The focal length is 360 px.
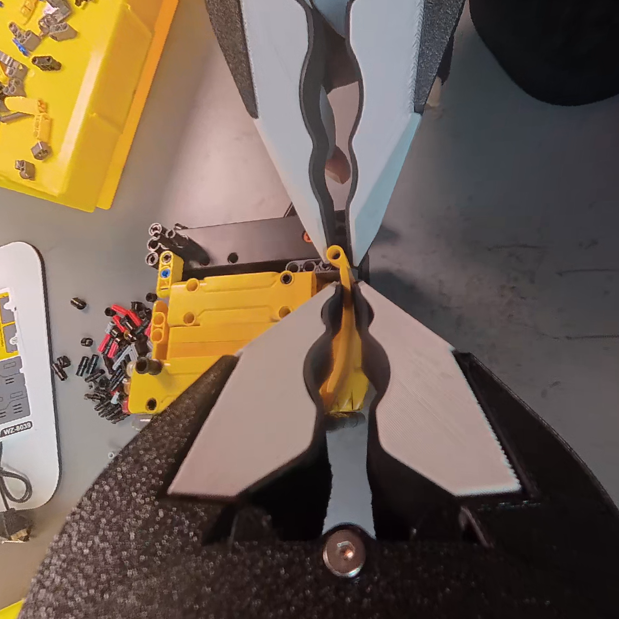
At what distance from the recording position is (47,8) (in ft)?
1.198

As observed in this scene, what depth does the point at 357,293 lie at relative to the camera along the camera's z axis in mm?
127

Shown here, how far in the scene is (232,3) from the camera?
5.35 inches

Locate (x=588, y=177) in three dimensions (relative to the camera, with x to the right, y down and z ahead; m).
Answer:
(0.160, -0.076, 0.190)

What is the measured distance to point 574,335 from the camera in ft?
0.606

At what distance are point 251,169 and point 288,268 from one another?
135 mm

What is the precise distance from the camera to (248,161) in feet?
0.917

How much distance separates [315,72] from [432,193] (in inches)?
4.45

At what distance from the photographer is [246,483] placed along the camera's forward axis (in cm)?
6.6

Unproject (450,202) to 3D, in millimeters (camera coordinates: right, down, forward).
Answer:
(90, -67, 220)

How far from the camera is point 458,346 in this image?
20.9 cm

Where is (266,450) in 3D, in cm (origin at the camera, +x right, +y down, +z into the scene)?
(-0.8, 2.8, 7.2)

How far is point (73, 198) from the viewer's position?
0.279 m

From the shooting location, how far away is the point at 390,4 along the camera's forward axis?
119 mm

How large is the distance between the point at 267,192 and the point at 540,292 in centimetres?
19.4
